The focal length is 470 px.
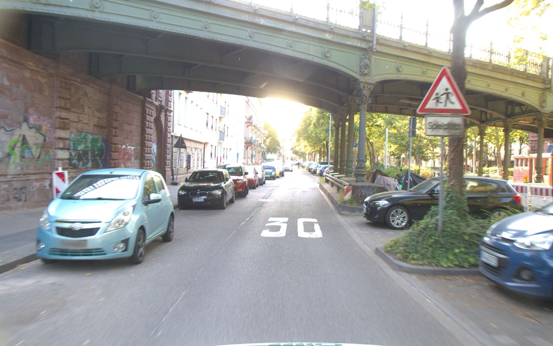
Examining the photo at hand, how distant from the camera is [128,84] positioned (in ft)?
75.8

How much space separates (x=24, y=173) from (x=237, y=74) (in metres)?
11.6

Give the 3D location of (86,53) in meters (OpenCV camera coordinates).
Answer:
(-6.56, -3.75, 15.68)

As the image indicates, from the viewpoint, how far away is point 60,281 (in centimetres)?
655

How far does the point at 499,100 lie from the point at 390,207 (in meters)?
19.0

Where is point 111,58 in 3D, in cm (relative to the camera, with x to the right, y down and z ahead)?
(-704, -442, 1930)

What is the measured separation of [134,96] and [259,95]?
7.99 m

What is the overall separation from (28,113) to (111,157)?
18.8ft

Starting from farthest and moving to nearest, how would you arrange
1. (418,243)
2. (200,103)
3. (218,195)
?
(200,103) > (218,195) > (418,243)

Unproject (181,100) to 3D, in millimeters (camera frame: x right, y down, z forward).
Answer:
(-6777, -4547, 31664)

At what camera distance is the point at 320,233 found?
11.5 m

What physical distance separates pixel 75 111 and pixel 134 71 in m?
4.28

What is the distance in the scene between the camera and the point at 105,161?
19.0 metres

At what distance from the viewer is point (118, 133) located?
19.6 m

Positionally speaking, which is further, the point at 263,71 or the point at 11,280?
the point at 263,71

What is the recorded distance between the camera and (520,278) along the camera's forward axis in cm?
538

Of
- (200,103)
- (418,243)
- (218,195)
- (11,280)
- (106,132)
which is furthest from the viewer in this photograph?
(200,103)

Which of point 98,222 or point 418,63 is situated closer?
point 98,222

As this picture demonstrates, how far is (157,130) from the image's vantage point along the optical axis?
88.5 ft

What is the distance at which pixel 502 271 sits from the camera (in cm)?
573

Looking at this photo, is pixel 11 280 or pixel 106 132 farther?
pixel 106 132

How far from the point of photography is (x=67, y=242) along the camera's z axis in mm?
6981

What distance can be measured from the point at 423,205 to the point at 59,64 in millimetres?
11770
